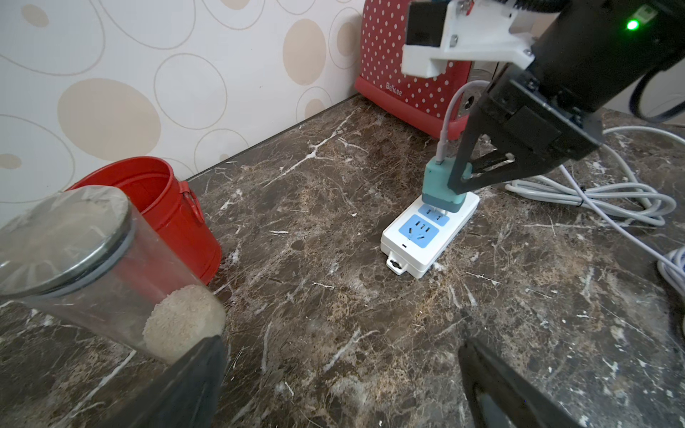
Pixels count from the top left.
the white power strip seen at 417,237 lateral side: right
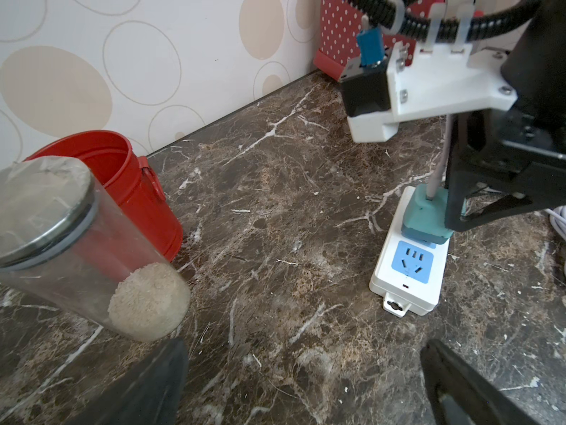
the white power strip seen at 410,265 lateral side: right
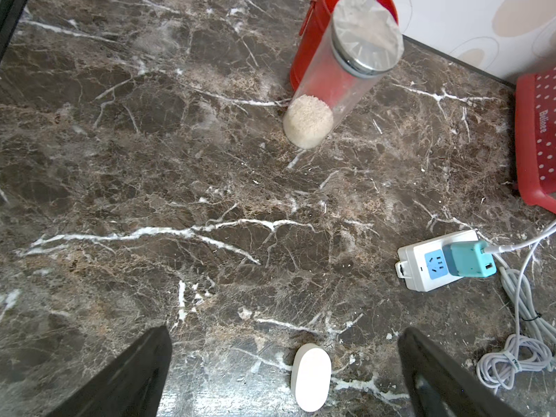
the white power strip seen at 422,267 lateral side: right
